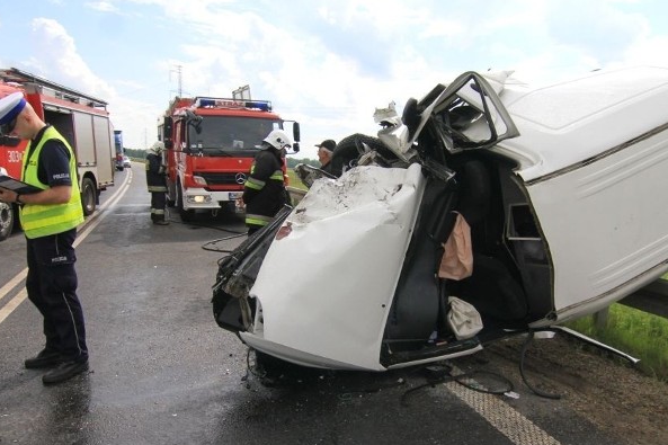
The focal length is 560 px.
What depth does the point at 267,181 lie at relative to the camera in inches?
238

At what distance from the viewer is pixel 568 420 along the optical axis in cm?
324

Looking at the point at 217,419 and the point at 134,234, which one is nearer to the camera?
the point at 217,419

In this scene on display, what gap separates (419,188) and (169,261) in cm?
578

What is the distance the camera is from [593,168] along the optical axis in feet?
10.4

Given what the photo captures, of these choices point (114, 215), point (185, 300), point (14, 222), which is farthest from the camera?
point (114, 215)

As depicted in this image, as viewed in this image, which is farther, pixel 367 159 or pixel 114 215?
pixel 114 215

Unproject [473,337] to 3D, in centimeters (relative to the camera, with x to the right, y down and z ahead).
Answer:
(89, 74, 353)

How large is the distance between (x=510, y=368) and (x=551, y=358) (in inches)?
15.3

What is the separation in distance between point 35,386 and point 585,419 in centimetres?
360

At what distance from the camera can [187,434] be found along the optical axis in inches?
126

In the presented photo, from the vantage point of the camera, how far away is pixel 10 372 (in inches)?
162

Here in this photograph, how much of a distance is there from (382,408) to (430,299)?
0.75 m

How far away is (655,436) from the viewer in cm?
305

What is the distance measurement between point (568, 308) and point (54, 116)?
12.6 m

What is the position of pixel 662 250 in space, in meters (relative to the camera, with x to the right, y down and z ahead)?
(2.03, 0.17, 3.41)

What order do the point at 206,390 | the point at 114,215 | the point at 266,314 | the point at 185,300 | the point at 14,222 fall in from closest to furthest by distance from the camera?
the point at 266,314
the point at 206,390
the point at 185,300
the point at 14,222
the point at 114,215

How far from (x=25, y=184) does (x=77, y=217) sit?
425mm

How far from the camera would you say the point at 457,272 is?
358 cm

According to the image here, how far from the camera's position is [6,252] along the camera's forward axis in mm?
8795

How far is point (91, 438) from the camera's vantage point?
10.3 ft

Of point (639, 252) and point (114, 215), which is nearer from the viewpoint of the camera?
point (639, 252)

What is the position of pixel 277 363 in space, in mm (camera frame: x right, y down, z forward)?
(-383, 963, 3794)
